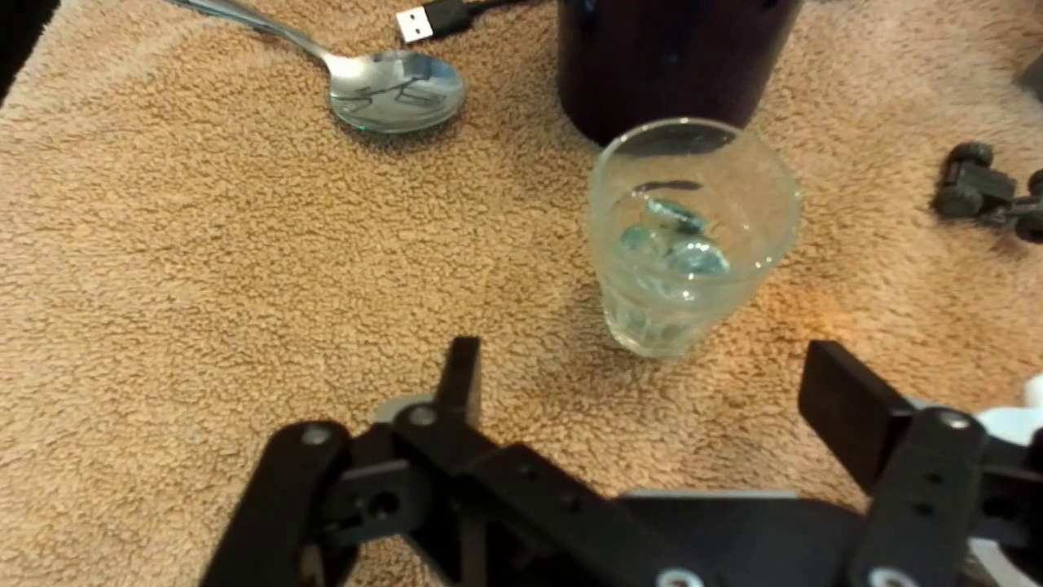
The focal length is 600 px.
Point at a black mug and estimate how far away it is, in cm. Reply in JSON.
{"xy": [661, 58], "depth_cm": 18.6}
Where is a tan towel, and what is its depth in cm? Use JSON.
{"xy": [255, 258], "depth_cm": 21.2}
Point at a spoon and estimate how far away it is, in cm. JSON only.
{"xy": [396, 88], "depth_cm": 22.2}
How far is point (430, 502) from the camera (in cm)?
11.8
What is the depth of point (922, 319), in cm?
19.5
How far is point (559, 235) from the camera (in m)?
0.213
